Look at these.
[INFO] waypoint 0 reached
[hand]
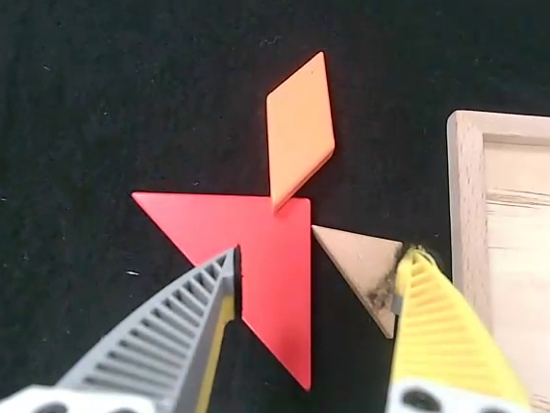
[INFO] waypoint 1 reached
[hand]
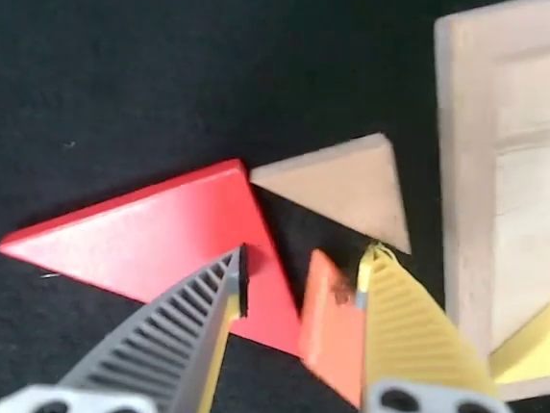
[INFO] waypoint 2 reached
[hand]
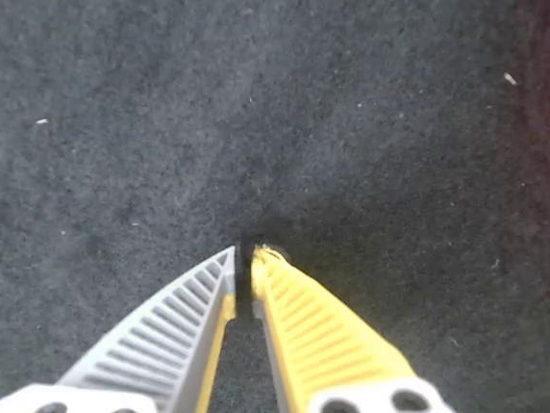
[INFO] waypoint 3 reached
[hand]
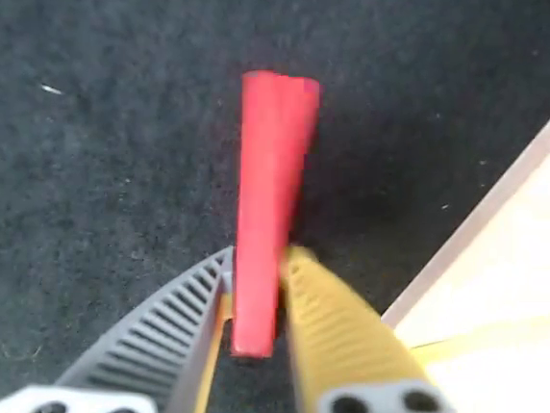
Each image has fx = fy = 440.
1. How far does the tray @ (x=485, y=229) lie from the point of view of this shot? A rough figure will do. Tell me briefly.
Close to 132 mm.
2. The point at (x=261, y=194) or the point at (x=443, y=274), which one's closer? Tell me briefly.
The closer one is the point at (x=261, y=194).
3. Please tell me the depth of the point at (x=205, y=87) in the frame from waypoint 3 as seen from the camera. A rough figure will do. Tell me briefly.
Around 115 mm.
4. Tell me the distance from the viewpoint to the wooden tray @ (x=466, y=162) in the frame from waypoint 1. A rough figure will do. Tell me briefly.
Estimated at 108 mm.
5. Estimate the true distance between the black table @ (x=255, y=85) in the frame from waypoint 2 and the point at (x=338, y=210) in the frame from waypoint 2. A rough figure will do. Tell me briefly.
Estimated: 42 mm.
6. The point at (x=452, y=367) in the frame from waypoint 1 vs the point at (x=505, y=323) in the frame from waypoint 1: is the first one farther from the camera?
No.
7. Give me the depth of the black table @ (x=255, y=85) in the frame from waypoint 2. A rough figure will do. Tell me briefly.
About 111 mm.
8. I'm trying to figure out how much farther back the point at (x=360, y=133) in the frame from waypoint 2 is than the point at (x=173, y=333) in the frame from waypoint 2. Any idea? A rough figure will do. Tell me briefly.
Just about 24 mm.
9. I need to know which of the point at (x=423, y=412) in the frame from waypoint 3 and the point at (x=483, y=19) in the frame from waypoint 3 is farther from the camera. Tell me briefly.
The point at (x=483, y=19) in the frame from waypoint 3, it's more distant.
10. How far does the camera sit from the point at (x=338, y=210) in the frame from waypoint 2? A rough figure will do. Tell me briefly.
124 mm, roughly.
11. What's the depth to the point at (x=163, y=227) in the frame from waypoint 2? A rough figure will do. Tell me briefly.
The point at (x=163, y=227) in the frame from waypoint 2 sits about 124 mm away.
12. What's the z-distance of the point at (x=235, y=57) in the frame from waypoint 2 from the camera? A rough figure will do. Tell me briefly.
That's 108 mm.
